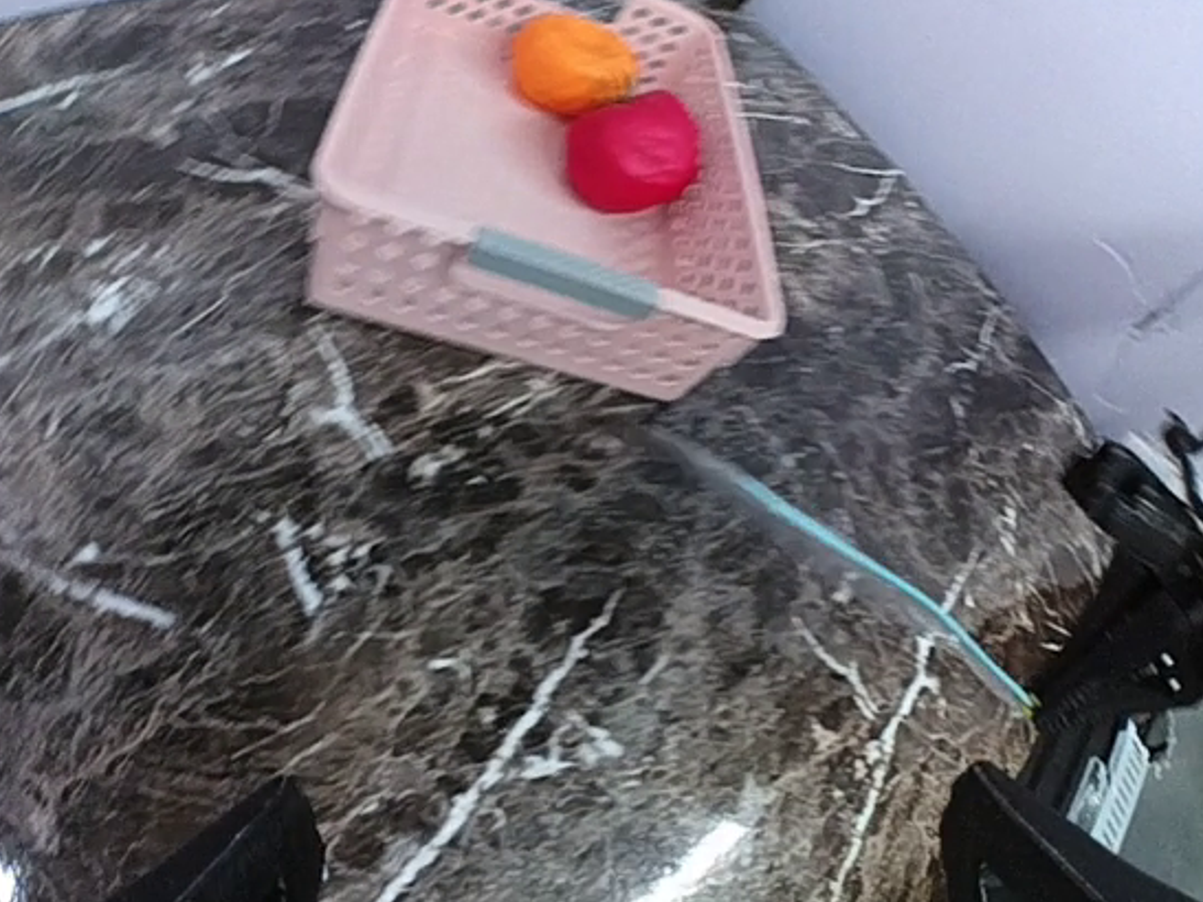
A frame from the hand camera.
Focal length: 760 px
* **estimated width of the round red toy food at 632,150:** 0.076 meters
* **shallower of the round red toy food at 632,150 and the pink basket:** the pink basket
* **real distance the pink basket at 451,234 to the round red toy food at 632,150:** 0.163 meters
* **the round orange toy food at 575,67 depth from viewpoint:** 0.426 meters
